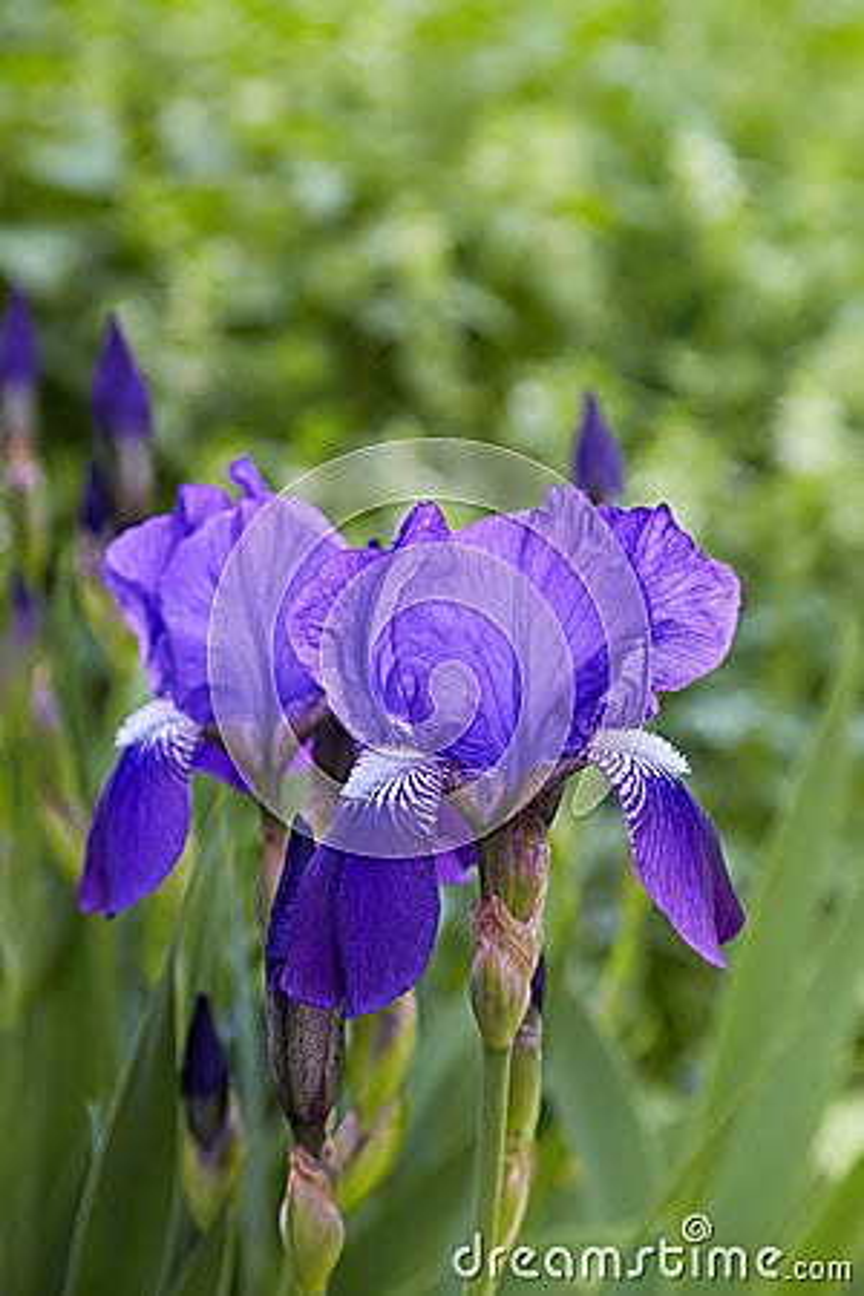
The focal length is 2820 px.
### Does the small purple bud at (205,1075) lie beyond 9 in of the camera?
yes

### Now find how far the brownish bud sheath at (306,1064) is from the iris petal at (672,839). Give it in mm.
Somewhere around 75 mm.

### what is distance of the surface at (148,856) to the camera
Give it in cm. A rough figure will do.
Around 53 cm.

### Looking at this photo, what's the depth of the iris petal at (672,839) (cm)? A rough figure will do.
Estimated at 48 cm.

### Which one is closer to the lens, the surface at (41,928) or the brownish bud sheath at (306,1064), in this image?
The brownish bud sheath at (306,1064) sits closer.

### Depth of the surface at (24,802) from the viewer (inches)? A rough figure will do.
Roughly 28 in from the viewpoint.

